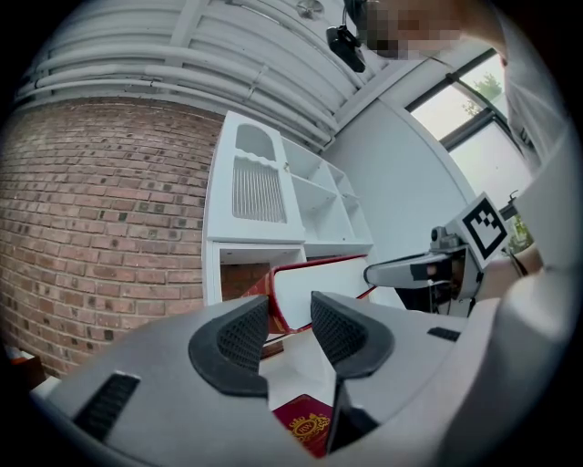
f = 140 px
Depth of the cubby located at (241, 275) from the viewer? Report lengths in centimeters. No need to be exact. 59 cm.
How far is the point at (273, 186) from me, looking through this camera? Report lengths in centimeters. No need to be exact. 48 cm.
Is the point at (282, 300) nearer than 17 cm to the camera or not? Yep.
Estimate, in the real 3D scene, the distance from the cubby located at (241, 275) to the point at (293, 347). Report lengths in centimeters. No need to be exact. 37 cm.
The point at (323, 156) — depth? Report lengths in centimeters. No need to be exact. 154 cm.
